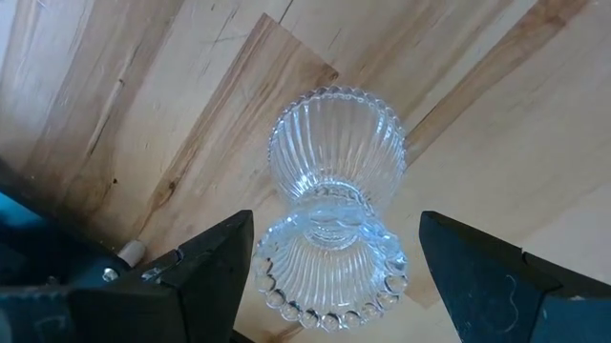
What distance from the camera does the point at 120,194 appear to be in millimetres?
186

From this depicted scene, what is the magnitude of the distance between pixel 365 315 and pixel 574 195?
0.462 feet

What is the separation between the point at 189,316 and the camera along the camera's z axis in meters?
0.062

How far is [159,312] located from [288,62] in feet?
0.394

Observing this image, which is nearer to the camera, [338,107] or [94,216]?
[338,107]

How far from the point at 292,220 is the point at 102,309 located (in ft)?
0.157

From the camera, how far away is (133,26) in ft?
0.476

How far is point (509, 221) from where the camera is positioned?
0.163 m

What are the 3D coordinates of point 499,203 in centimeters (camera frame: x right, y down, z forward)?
(10.0, 1.5, 16.0)

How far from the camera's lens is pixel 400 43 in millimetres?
135

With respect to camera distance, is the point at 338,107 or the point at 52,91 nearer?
the point at 338,107

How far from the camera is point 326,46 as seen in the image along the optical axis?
139 mm

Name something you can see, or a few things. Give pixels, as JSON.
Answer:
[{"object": "clear glass candle stick holder", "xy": [333, 171]}]

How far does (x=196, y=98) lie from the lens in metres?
0.156

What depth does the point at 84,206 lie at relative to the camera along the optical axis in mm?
193

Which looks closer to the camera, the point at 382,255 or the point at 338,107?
the point at 382,255

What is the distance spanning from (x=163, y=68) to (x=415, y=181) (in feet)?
0.457

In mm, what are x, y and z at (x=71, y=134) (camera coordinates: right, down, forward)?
(-134, -23, 173)
